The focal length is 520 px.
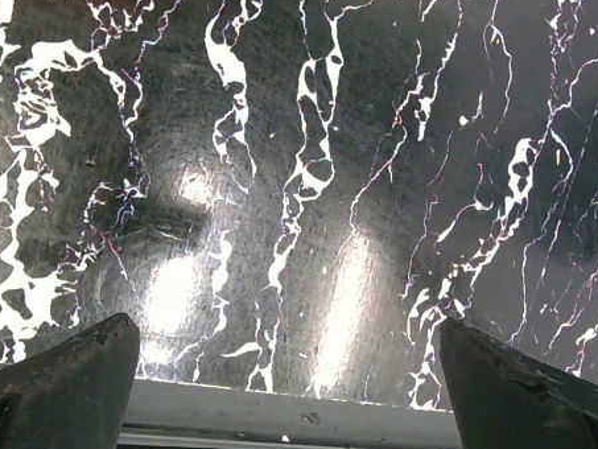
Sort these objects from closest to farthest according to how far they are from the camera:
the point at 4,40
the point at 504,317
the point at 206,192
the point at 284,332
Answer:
the point at 4,40
the point at 206,192
the point at 284,332
the point at 504,317

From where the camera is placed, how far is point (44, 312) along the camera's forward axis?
0.831 feet

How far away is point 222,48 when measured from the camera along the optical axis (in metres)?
0.272

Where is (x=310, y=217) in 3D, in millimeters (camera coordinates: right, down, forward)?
(7, -4, 304)

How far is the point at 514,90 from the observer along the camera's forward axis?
1.148ft

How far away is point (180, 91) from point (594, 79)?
0.298 meters

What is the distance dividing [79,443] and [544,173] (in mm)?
357

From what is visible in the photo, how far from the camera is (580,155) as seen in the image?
0.383 m

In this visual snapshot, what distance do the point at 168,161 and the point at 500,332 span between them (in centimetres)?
26.7

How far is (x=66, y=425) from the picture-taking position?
9.8 cm

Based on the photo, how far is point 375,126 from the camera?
313mm

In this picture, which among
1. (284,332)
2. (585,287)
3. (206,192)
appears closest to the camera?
(206,192)

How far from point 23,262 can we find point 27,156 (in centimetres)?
5.1

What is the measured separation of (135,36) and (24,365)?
0.197 metres

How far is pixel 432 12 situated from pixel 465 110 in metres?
0.063

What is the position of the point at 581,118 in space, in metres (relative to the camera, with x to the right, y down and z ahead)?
(0.205, -0.077, 0.378)

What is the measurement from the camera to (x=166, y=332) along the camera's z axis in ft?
0.915

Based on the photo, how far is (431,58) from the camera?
0.321m

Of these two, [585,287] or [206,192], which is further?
[585,287]

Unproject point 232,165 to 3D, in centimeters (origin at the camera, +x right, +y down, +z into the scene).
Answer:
(-3.6, -3.1, 28.2)

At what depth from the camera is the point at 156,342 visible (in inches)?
10.91

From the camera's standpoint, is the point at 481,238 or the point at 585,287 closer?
the point at 481,238

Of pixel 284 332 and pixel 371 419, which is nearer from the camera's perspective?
pixel 284 332
